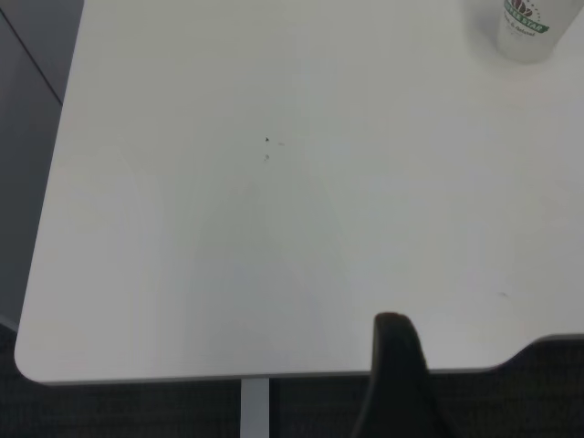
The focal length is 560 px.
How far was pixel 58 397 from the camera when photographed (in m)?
1.291

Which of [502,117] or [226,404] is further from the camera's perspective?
[226,404]

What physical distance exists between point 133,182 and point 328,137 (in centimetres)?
19.4

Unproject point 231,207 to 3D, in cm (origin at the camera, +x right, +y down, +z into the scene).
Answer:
(-6.3, -1.7, 52.5)

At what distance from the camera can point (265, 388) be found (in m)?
1.255

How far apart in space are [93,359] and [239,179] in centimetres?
20.5

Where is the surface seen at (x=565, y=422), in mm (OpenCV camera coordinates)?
(569, 421, 1202)

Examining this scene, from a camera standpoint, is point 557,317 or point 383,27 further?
point 383,27

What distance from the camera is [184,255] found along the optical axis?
506mm

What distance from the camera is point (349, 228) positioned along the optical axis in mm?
510

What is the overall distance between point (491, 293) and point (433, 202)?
9.7 cm

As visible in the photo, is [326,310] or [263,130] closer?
[326,310]

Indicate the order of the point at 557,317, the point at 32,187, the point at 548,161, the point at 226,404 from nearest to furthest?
the point at 557,317 → the point at 548,161 → the point at 32,187 → the point at 226,404

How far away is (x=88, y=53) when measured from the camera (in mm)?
616

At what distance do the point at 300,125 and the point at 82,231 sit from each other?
232mm

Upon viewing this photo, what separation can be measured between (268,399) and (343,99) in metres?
0.864

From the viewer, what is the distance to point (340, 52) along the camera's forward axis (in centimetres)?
60.1

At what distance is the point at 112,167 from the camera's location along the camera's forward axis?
0.550 meters

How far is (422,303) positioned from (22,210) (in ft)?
2.890

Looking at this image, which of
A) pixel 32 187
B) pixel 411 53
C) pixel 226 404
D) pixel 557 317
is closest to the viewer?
pixel 557 317

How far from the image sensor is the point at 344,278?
489 mm

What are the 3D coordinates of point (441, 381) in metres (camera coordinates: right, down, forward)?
(0.317, 0.347, 1.249)

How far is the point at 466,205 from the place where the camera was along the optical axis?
515mm
